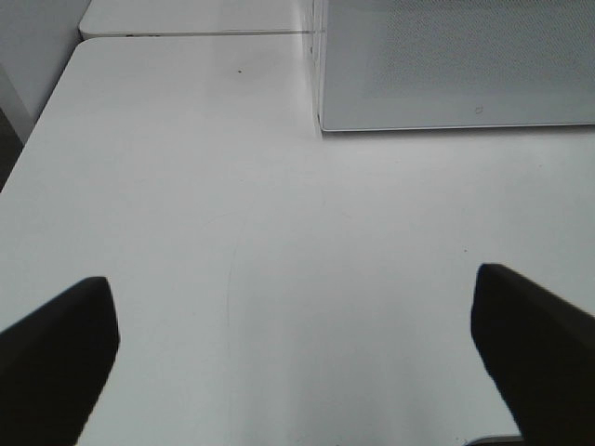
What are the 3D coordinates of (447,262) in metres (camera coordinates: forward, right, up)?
(0.414, 0.136, -0.054)

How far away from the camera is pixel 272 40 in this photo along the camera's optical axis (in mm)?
680

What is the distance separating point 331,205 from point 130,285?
202 mm

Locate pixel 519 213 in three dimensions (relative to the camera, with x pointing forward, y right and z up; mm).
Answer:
(451, 218, -10)

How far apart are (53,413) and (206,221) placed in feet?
1.186

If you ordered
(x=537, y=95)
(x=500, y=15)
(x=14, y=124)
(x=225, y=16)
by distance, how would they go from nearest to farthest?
1. (x=500, y=15)
2. (x=537, y=95)
3. (x=14, y=124)
4. (x=225, y=16)

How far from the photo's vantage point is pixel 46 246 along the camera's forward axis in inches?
17.04

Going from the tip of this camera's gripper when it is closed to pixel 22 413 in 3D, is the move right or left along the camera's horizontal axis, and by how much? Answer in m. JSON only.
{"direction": "left", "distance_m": 0.049}

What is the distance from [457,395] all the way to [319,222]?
19.0cm

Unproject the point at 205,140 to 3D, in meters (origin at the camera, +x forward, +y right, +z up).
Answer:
(0.532, -0.104, 0.072)

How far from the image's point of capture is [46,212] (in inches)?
18.20

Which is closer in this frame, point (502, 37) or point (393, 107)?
point (502, 37)

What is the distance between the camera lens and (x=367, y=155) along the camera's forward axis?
50.9cm

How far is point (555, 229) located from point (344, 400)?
0.262 m

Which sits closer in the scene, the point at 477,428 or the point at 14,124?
the point at 477,428

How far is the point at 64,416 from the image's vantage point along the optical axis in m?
0.097

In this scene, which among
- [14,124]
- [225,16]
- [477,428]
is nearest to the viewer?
[477,428]

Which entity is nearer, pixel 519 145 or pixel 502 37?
pixel 502 37

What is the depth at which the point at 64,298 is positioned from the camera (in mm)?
103

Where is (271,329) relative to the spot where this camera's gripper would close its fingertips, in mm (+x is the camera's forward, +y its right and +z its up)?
(253, -19, -71)

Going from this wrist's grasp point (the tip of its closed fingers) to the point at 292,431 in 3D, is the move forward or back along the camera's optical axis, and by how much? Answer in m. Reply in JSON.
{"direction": "forward", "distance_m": 0.202}

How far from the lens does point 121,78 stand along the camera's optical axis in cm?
61.8

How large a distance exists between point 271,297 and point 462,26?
30.4cm

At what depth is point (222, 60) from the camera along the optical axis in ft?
2.112

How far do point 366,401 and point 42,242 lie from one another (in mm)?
325

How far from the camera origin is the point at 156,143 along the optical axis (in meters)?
0.529

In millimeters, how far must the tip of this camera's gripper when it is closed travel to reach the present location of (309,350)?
256
